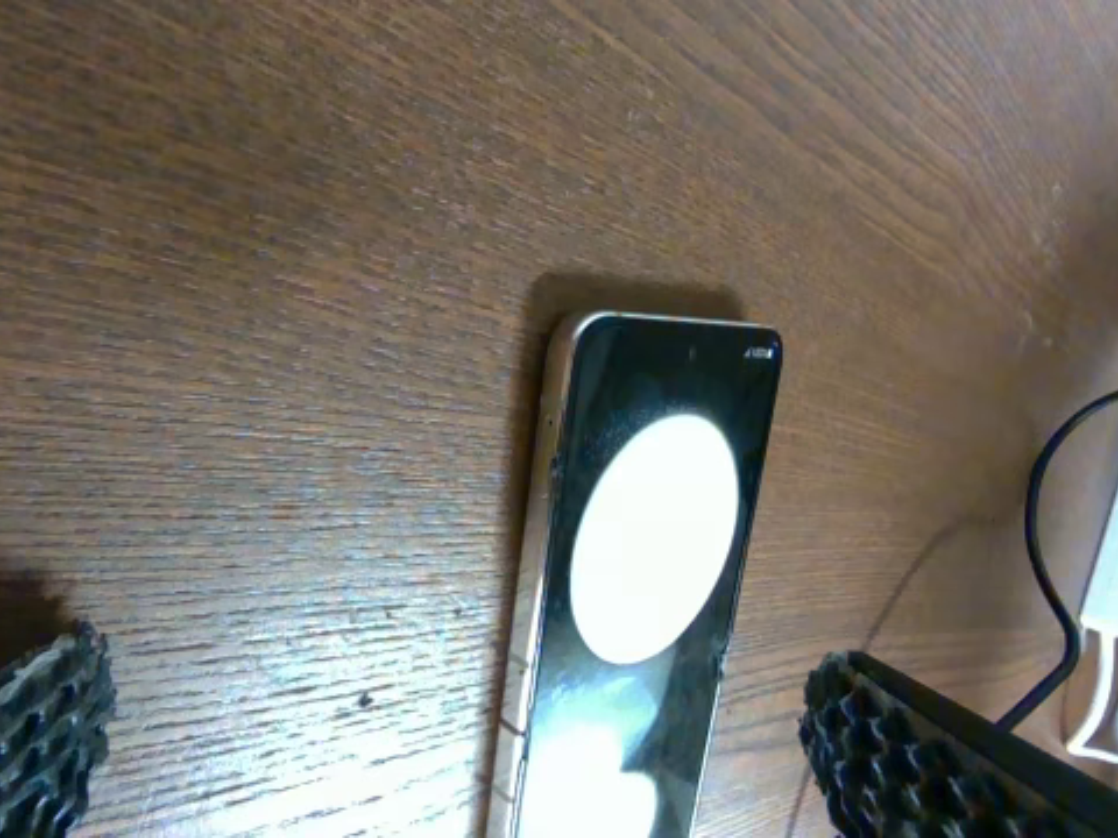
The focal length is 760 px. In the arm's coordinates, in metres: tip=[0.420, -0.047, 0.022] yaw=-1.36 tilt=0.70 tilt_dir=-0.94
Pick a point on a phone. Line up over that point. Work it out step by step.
Phone: at (662, 382)
Spot straight below the gripper: (330, 591)
Gap right in the image ≈ 0.070 m
Gap up in the image ≈ 0.030 m
Image right, in the arm's axes = (cos(yaw), sin(yaw)) = (cos(-1.36), sin(-1.36)) = (0.209, -0.978)
Image up, in the arm's axes = (-sin(yaw), cos(yaw)) = (0.978, 0.209)
Move = gap right × image right + gap up × image up = 0.070 × (0.209, -0.978) + 0.030 × (0.978, 0.209) = (0.044, -0.062) m
Target = tip + move = (0.420, -0.047) + (0.044, -0.062) = (0.464, -0.109) m
Length of the move = √(0.044² + (-0.062)²) = 0.076 m
Lined up before the move (within 0.02 m)? 0.076 ≥ 0.02, so no
